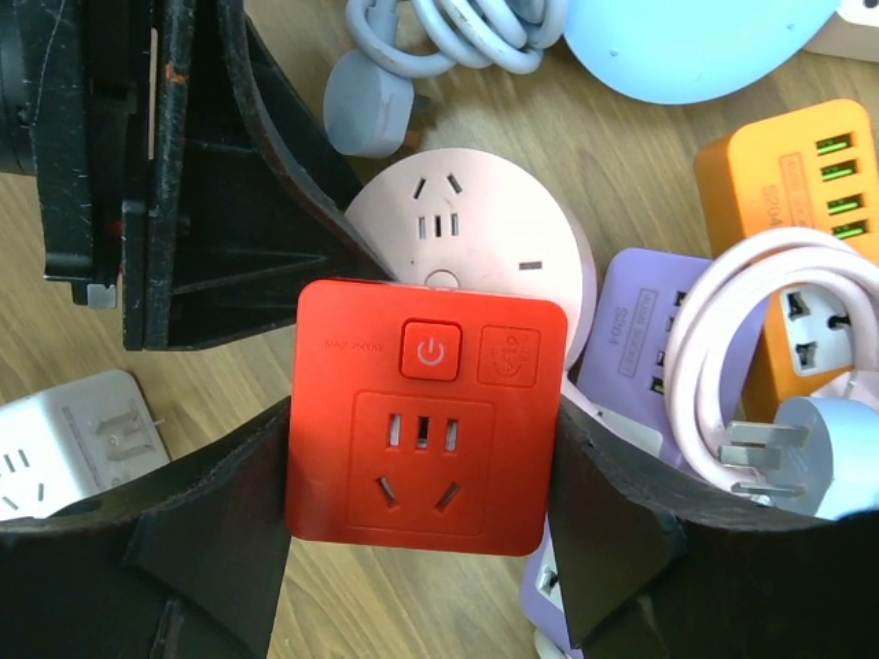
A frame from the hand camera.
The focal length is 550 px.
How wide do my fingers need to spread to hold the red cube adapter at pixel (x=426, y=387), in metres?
Around 0.057 metres
